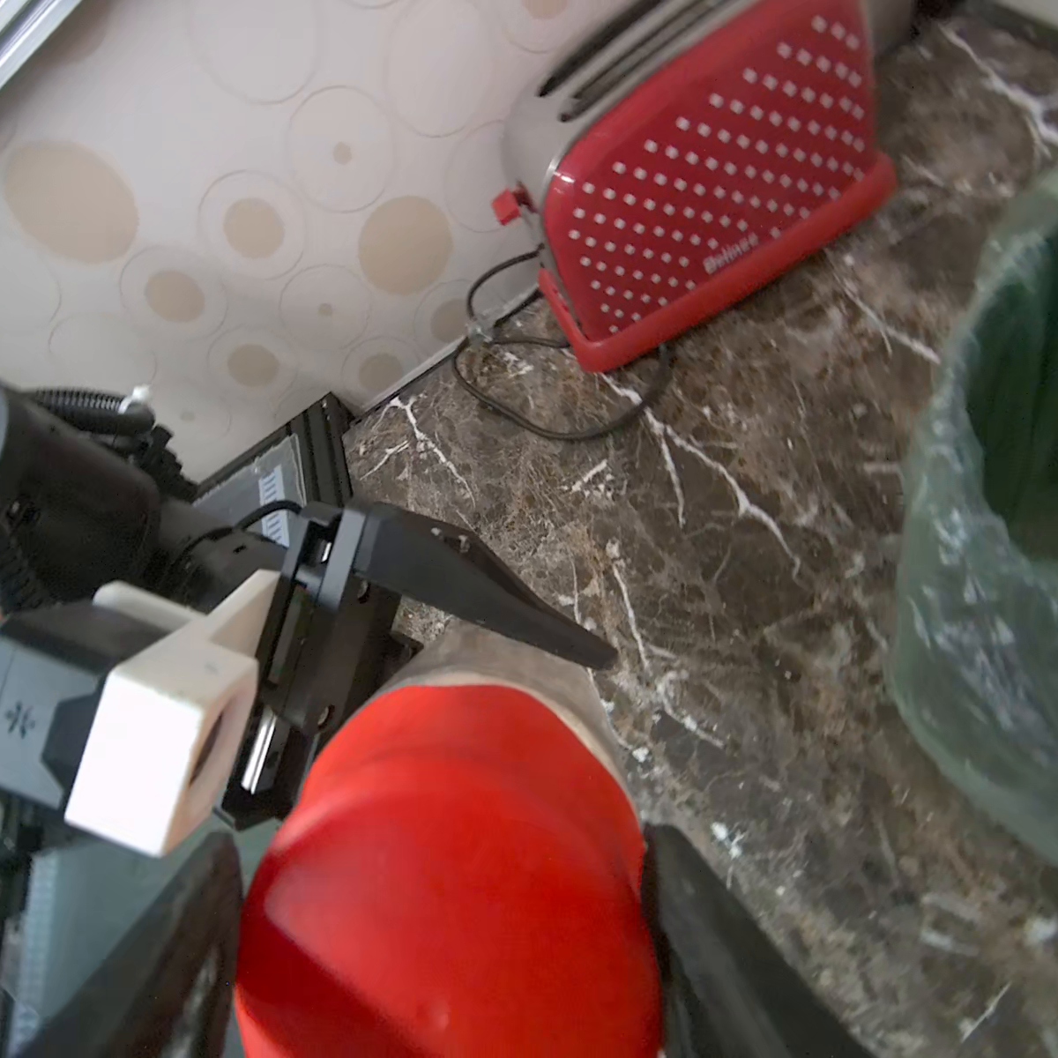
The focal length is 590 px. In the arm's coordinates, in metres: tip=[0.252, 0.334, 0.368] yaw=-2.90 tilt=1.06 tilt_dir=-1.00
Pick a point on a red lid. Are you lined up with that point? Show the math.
Red lid: at (450, 871)
Going straight down, the gripper lands at: (445, 863)
Gap right in the picture ≈ 0.009 m
Gap up in the picture ≈ -0.002 m
Picture right, in the arm's axes = (cos(yaw), sin(yaw)) = (cos(-2.90), sin(-2.90)) = (-0.971, -0.239)
Picture up, in the arm's axes = (-sin(yaw), cos(yaw)) = (0.239, -0.971)
Move = gap right · picture right + gap up · picture up = 0.009 · (-0.971, -0.239) + (-0.002) · (0.239, -0.971) = (-0.009, 0.000) m
Goal = tip + move = (0.252, 0.334) + (-0.009, 0.000) = (0.243, 0.334) m
Distance to move = √((-0.009)² + 0.000²) = 0.009 m
Lined up (within 0.02 m)? 0.009 < 0.02, so yes
